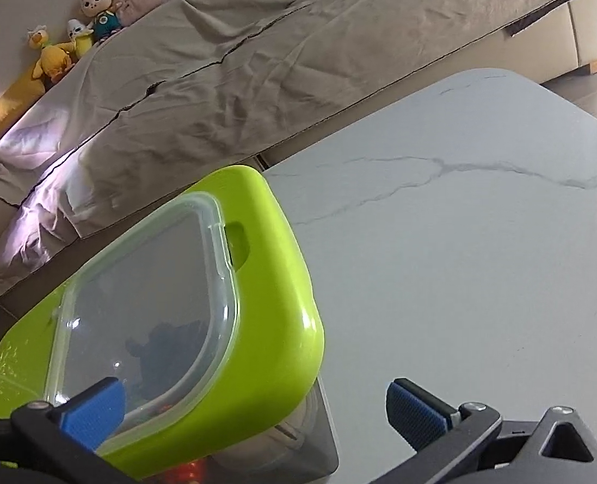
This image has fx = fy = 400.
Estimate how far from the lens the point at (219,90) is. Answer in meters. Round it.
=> It's 1.00 meters away.
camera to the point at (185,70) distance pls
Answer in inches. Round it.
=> Somewhere near 53 inches.
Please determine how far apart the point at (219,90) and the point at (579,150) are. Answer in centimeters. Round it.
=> Roughly 87 centimeters in a straight line.
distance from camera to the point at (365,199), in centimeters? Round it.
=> It's 48 centimeters away.
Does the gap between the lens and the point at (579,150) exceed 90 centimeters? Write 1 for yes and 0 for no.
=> 0
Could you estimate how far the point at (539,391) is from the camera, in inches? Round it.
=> Estimated at 10 inches.
